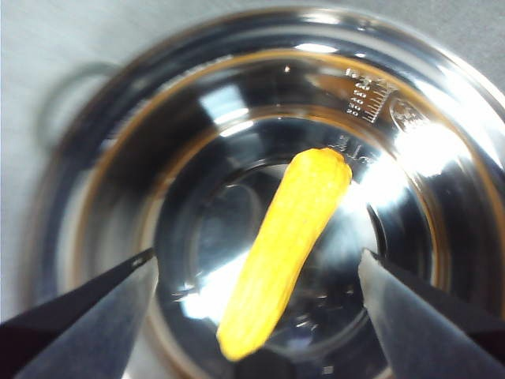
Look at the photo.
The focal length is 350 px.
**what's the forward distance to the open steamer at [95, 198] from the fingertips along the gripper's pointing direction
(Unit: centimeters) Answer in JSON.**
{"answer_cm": 5.9}

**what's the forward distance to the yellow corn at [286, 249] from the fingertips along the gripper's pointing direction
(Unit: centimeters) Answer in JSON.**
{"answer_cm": 5.9}

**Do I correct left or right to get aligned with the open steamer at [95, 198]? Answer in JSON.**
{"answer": "left"}

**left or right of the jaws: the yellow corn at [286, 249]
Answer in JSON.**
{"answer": "right"}

